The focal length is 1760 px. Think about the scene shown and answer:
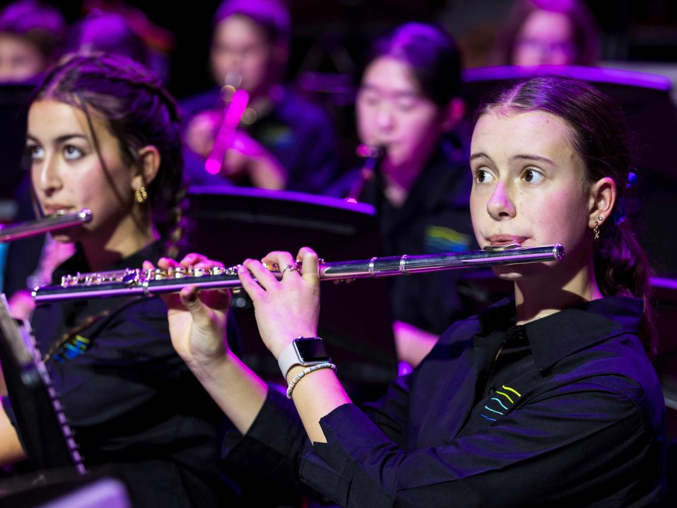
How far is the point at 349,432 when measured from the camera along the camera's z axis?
2807 millimetres

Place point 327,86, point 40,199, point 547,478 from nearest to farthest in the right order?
1. point 547,478
2. point 40,199
3. point 327,86

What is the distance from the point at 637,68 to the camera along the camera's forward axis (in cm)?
837

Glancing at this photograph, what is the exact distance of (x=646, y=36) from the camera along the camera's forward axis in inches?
387

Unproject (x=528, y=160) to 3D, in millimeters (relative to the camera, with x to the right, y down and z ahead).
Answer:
(321, -157, 2958)

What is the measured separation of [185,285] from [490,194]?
609mm

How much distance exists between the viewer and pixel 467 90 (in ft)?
18.3

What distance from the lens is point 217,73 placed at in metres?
8.15

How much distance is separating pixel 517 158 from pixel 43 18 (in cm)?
522

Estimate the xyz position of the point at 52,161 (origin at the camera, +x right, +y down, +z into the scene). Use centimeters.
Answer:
(-65, -21, 400)

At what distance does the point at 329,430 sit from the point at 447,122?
344cm

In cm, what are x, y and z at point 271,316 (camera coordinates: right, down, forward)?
(-12, 11, 303)

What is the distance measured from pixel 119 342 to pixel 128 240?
20.7 inches

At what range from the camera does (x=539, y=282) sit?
3.12 metres

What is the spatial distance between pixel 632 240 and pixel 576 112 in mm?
415

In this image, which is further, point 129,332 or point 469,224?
point 469,224

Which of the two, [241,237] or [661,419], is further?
[241,237]

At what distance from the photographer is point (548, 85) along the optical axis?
314cm

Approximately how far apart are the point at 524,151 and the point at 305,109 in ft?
17.0

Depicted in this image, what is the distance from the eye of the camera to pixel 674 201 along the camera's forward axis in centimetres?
562

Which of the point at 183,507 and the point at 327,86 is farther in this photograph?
the point at 327,86

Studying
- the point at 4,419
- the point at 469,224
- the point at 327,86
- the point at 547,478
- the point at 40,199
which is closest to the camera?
the point at 547,478

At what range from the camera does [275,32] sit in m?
7.94
